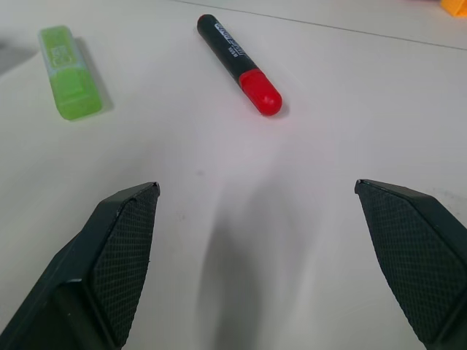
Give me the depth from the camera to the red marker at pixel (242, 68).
about 19.2 centimetres
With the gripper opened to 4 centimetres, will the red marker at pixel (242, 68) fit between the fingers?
yes
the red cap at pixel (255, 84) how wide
about 1.6 centimetres
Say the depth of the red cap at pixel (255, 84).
about 18.3 centimetres
